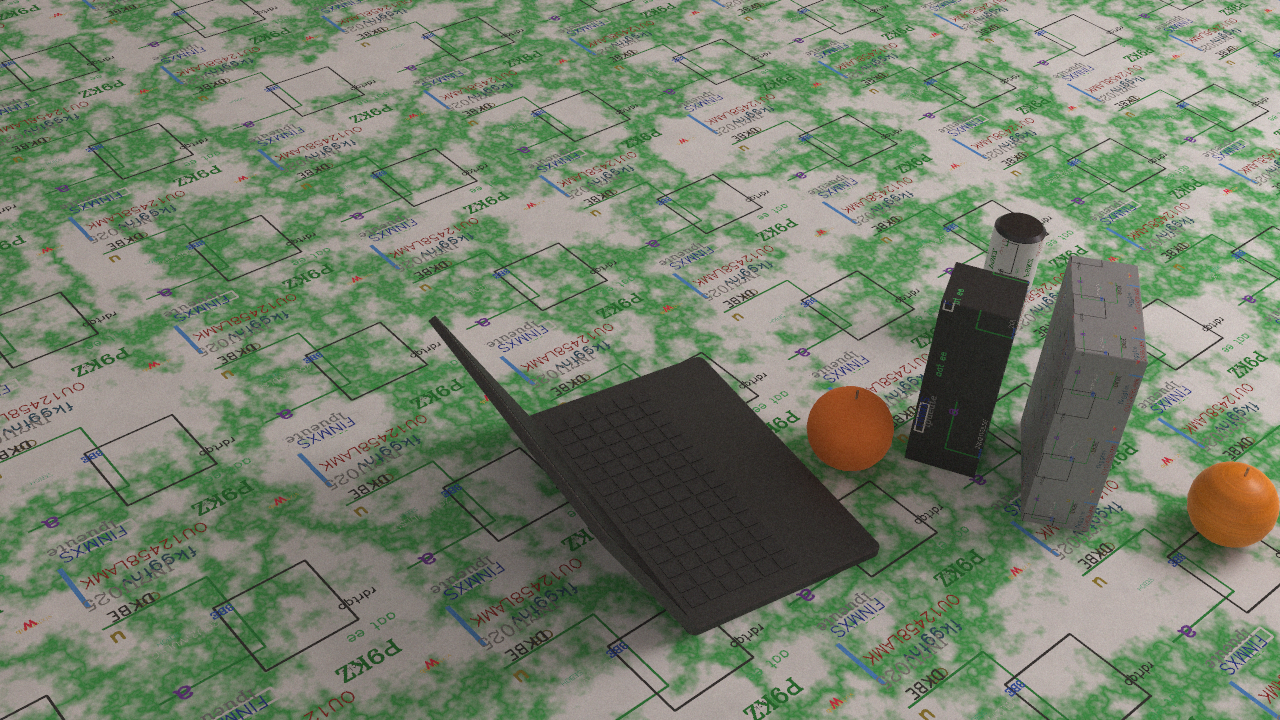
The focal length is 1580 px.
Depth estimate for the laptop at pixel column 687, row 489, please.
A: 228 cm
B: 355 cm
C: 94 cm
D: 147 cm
D
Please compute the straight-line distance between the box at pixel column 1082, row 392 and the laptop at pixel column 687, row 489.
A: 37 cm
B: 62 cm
A
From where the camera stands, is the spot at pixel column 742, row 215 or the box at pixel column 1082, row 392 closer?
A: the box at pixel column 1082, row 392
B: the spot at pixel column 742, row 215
A
